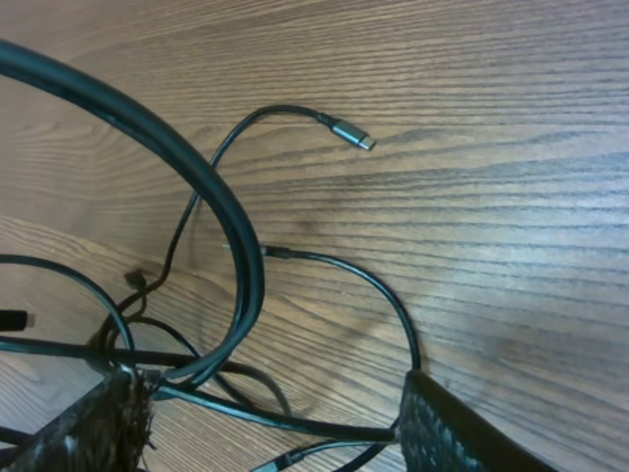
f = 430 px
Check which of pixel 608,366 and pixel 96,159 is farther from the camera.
Pixel 96,159
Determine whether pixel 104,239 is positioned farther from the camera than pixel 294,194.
Yep
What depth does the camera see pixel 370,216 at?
271 mm
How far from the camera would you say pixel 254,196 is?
319 mm
